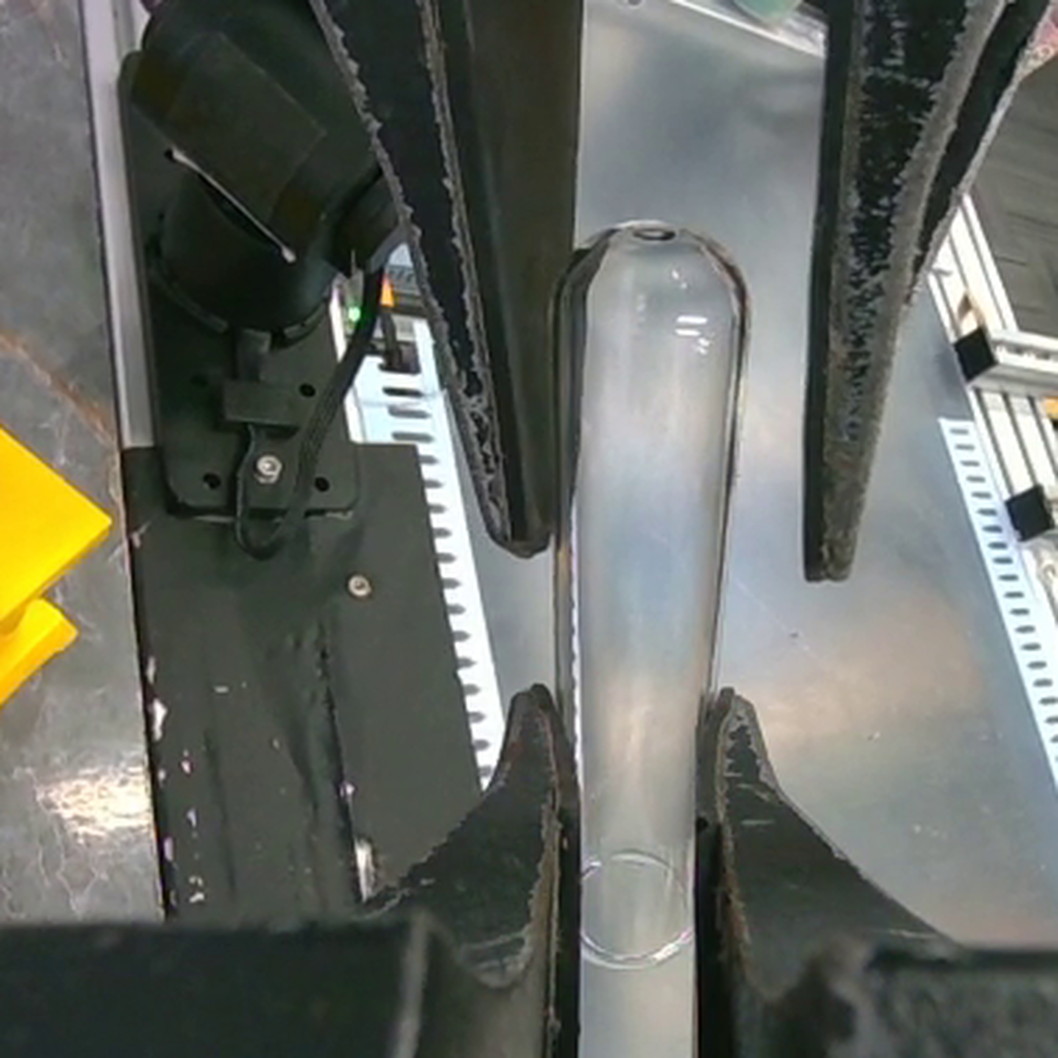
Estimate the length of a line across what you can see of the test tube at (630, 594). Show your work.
True size ≈ 1.7 cm
Opposite edges: (556, 594), (718, 594)
Apparent size = 718 − 556 = 162 px
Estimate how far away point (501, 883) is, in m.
0.083
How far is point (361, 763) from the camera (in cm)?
38.9
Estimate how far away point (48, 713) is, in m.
0.340
